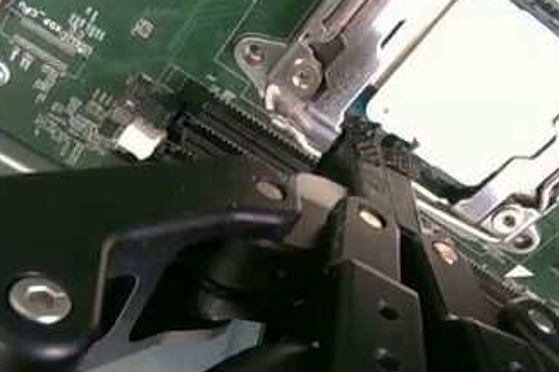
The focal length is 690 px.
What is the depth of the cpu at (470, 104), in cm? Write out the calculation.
True size ≈ 4.3 cm
Edge pixels: (425, 161), (538, 21)
Size in the image = √((538 - 425)² + (161 - 21)²) = 180 px
Depth = focal length · true size / size in the image = 690 · 4.3 / 180 = 16.5 cm
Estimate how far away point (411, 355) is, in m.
0.086
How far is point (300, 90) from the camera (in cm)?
16.8
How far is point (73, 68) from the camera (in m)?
0.176
